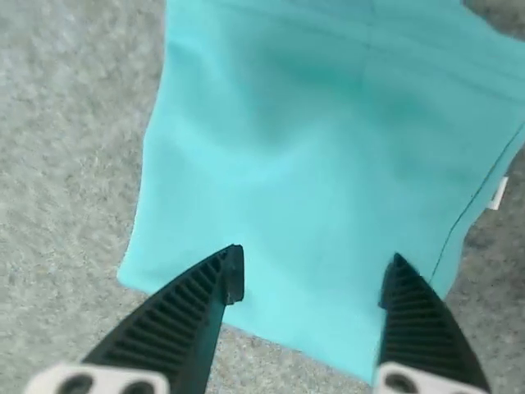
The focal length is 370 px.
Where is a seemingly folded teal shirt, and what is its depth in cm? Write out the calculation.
Position in the image: (312, 132)
Edge pixels: (143, 143), (487, 205)
Apparent span = sqrt((487 - 143)**2 + (205 - 143)**2) = 350 px
Real span ~ 16.5 cm
Depth = focal length * real span / apparent span = 370 * 16.5 / 350 = 17.4 cm
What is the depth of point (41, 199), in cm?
20.9
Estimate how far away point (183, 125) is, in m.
0.182
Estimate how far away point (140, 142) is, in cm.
19.0
